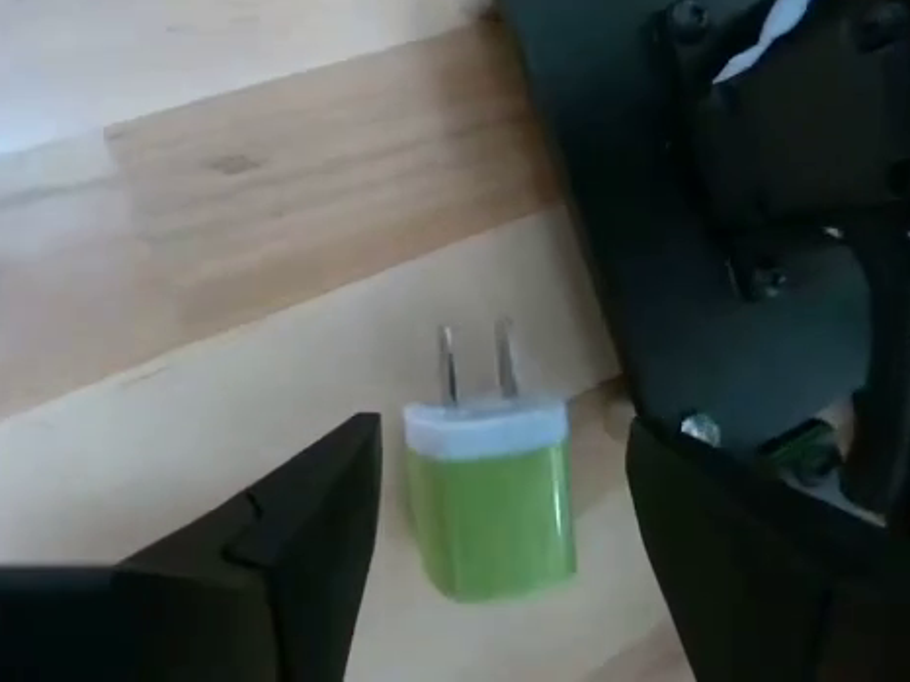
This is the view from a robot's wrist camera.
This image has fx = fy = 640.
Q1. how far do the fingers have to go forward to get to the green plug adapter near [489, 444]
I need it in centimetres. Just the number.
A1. 1.3

